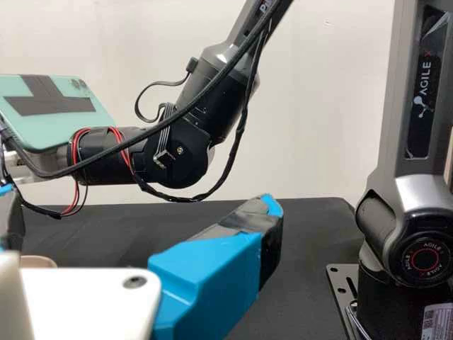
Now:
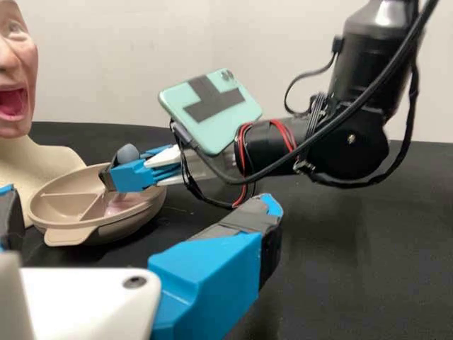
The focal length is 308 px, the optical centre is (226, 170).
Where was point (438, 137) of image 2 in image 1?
[318, 193]
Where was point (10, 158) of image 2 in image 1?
out of view
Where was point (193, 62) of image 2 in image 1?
hidden
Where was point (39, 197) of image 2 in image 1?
out of view
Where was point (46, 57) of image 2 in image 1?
out of view
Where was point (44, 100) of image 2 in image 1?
out of view
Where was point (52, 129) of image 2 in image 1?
out of view
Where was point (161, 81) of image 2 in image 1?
hidden
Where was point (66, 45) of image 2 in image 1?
out of view
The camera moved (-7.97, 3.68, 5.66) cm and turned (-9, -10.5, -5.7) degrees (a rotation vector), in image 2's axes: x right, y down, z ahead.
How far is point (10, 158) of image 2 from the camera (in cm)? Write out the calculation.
Match in image 1: out of view, so can't triangulate
Estimated depth ≈ 45.8 cm
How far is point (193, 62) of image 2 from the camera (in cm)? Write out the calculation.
Match in image 1: hidden, so can't triangulate
Estimated depth ≈ 70.5 cm
